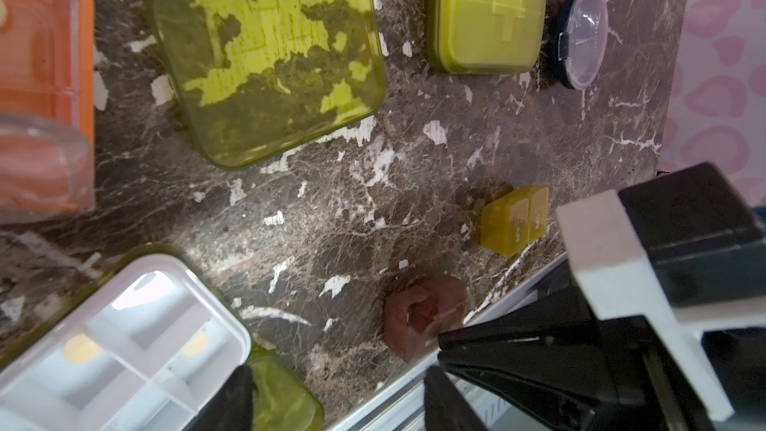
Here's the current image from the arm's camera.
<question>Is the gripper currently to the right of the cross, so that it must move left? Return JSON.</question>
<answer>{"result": false}</answer>
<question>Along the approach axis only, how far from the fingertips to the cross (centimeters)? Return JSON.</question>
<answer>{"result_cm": 16.5}</answer>
